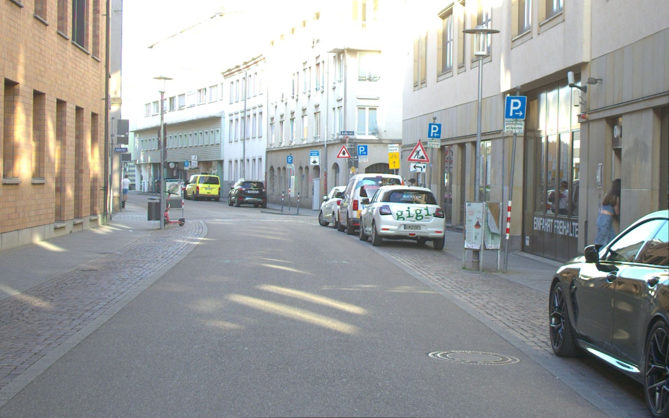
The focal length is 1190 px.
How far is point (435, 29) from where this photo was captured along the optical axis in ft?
140

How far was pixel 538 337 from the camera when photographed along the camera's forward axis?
1181 cm

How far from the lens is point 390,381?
28.8 ft

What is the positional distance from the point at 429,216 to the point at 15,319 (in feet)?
54.8

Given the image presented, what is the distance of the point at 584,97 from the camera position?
2291 cm

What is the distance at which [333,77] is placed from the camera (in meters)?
63.1

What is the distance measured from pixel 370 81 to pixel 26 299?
4421 centimetres

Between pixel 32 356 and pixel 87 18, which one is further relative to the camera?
pixel 87 18

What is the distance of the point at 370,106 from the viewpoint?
191ft

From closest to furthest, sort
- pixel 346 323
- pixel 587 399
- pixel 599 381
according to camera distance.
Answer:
pixel 587 399, pixel 599 381, pixel 346 323

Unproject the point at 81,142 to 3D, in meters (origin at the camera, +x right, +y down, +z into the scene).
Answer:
(-6.76, -1.67, 32.17)

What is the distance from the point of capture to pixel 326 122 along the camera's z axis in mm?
64992

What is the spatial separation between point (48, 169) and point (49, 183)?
1014 mm

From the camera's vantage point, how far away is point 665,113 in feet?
61.1

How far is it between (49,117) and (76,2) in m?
4.36

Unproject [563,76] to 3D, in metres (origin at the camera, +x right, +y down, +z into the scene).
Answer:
(5.31, -2.93, 27.37)

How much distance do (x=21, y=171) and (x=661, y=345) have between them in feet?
67.2

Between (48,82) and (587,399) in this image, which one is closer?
(587,399)

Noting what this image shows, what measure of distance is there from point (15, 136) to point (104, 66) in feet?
36.3

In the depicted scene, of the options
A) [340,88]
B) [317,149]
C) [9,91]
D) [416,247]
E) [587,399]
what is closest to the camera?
[587,399]

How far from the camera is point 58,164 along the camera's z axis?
28904 mm

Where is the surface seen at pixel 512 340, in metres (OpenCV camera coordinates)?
(1.71, 1.28, 11.36)

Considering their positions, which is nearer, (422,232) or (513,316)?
(513,316)
